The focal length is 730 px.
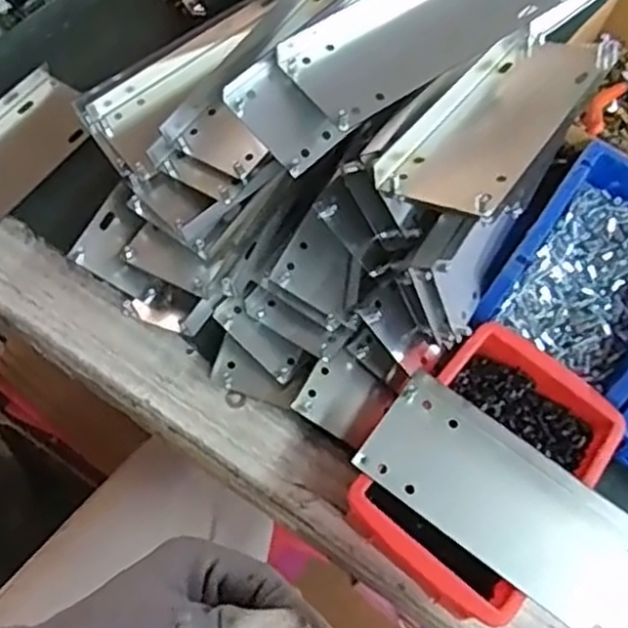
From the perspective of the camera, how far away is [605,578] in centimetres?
36.9

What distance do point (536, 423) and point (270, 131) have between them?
0.228 metres

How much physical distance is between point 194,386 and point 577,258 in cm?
26.7

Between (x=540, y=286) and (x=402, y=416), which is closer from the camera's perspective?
(x=402, y=416)

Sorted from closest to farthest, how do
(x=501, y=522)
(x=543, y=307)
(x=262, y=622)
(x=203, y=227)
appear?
(x=262, y=622), (x=501, y=522), (x=203, y=227), (x=543, y=307)

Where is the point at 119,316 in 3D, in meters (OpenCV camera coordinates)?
(-0.124, 0.002, 0.458)

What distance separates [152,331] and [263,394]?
0.268ft

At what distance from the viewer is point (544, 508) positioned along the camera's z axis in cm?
37.7

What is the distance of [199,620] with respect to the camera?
0.292 m

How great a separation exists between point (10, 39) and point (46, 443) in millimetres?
446

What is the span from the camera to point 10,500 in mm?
1113

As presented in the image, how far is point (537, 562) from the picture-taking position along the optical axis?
0.366 metres

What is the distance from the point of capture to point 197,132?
0.434 meters

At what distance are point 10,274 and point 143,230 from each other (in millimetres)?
97

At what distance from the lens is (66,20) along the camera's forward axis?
56.3 centimetres

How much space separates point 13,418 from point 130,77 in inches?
19.03

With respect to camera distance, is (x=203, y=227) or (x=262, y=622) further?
(x=203, y=227)

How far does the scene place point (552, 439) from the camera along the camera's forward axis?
421 millimetres

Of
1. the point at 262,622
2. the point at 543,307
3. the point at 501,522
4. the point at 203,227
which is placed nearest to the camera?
the point at 262,622

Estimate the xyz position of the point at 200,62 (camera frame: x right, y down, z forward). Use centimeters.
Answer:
(-7.4, -16.5, 46.8)

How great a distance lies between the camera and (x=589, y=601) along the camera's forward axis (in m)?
0.363

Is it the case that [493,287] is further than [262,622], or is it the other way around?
[493,287]

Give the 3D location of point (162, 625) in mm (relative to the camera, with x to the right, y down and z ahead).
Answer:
(-61, 125, 291)
